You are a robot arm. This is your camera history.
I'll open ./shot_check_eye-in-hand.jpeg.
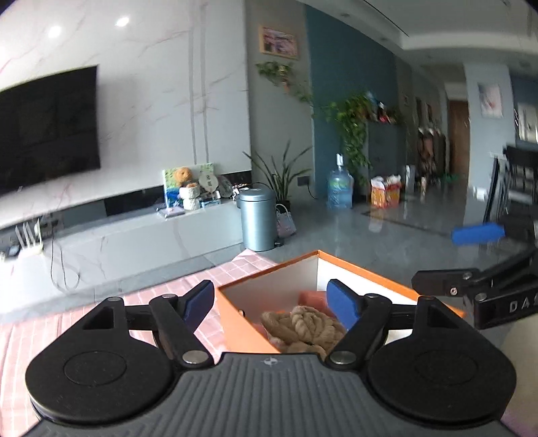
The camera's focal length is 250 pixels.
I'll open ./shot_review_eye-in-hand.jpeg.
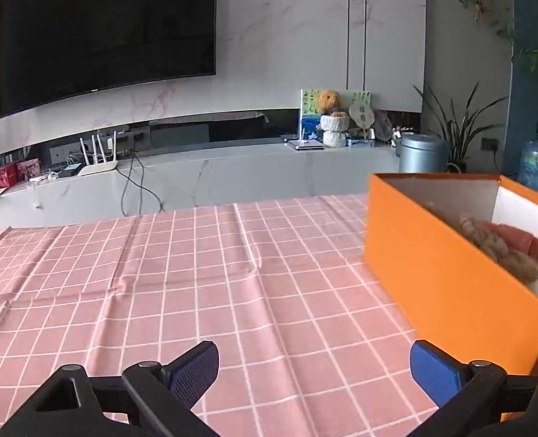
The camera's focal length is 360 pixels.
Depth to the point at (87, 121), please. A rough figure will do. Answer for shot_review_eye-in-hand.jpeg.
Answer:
1628 mm.
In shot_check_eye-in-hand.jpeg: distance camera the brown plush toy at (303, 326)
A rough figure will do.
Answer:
283 mm.
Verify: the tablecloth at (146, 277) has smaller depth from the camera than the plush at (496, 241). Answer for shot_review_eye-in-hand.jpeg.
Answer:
Nope.
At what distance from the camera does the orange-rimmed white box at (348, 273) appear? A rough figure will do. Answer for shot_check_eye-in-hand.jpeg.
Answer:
400 mm.
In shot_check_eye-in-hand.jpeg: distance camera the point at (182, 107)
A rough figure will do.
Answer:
1578 mm.
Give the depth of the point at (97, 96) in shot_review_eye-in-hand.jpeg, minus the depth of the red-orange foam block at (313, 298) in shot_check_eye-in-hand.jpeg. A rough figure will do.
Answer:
1178 mm.
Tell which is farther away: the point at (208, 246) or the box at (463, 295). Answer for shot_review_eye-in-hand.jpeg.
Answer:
The point at (208, 246).
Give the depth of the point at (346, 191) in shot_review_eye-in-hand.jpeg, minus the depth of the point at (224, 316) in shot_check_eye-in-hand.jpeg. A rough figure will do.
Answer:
1400 mm.
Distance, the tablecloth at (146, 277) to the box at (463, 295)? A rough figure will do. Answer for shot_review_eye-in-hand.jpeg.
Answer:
360 mm.
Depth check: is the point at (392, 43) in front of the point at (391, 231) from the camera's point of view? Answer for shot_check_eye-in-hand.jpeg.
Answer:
Nope.
